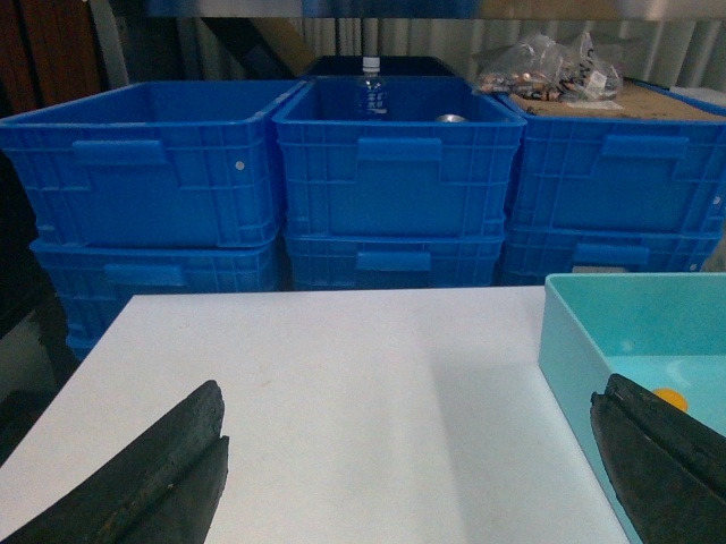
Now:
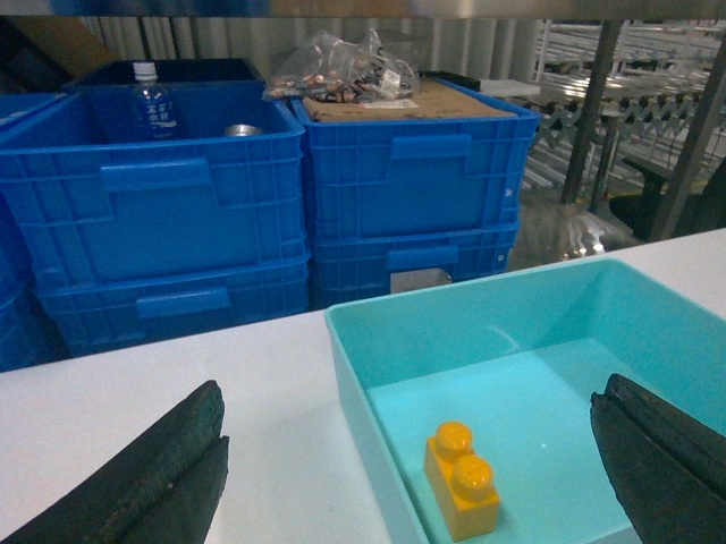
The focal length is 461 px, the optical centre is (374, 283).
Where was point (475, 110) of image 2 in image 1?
[688, 114]
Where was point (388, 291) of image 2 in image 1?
hidden
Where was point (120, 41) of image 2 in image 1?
[317, 39]
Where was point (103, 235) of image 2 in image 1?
[345, 195]
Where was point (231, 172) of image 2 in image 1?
[458, 153]
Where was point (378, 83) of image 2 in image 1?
[583, 83]
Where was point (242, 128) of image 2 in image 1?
[450, 118]
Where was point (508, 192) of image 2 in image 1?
[717, 199]
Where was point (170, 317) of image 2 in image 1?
[378, 273]
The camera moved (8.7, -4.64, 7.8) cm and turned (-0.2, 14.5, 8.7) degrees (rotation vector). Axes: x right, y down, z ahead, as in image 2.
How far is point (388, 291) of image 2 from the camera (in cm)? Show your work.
In image 1: hidden, so can't triangulate
Depth ≈ 67.8 cm
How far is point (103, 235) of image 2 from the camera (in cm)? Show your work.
In image 1: (345, 195)
Lens distortion: small
Without the rotation = (345, 195) rotated by (0.2, -14.5, -8.7) degrees = (210, 203)
Disparity in x = 210 − 103 = 107 px
Pixels from centre = 210 − 374 = -164 px
Depth = (focal length × move right − pixels from centre × move ahead) / disparity = (461 × 8.7 − (-164) × 7.8) / 107 = (4010.7 − (-1279.2)) / 107 = 5289.9 / 107 = 49.4 cm
